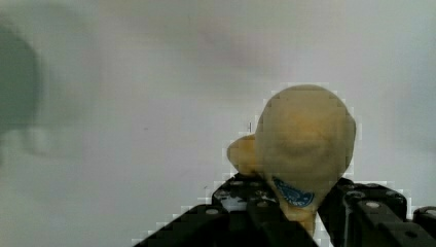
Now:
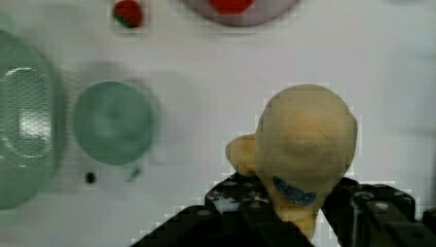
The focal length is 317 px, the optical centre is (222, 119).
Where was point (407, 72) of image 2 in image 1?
out of view
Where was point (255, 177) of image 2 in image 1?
on the gripper
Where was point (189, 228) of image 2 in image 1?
on the gripper
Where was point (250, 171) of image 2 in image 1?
moved
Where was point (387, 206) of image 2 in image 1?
on the gripper
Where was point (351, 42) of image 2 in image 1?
out of view
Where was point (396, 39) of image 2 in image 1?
out of view
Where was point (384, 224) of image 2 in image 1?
on the gripper
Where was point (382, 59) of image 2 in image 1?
out of view
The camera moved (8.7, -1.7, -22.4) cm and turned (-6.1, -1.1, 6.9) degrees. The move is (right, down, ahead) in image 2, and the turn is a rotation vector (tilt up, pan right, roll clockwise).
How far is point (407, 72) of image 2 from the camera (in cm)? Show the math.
In image 1: out of view, so can't triangulate
Estimated depth ≈ 52.5 cm
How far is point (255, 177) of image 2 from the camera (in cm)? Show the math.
In image 1: it moves with the camera, so can't triangulate
Estimated depth ≈ 14.5 cm
